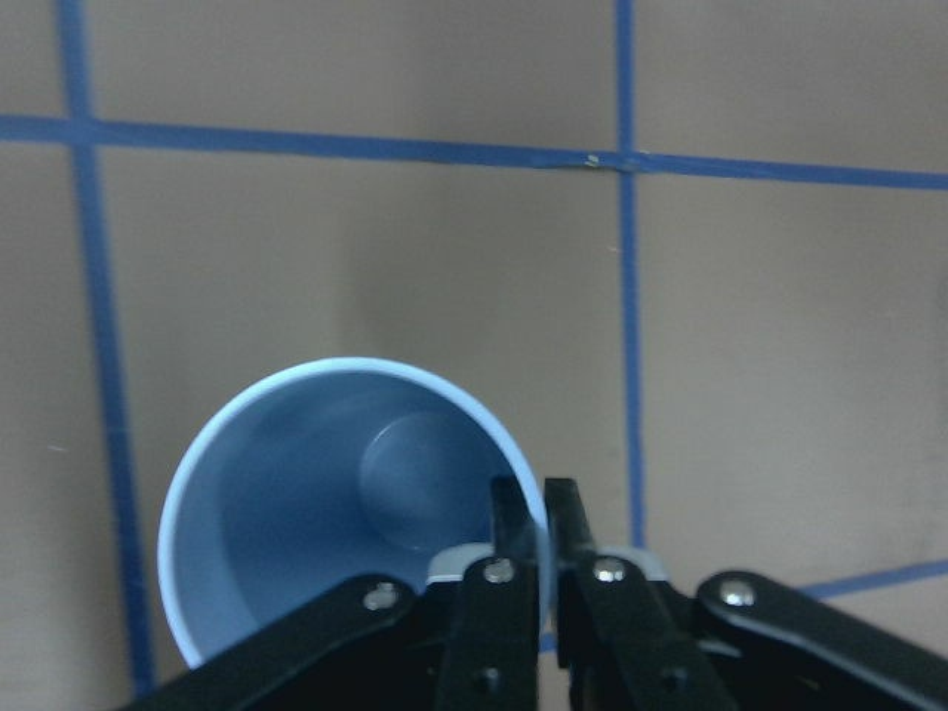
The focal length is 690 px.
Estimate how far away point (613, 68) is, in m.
0.343
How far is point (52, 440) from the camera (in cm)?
26.1
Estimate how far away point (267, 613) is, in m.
0.178
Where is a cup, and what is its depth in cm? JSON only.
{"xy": [347, 467], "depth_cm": 22.5}
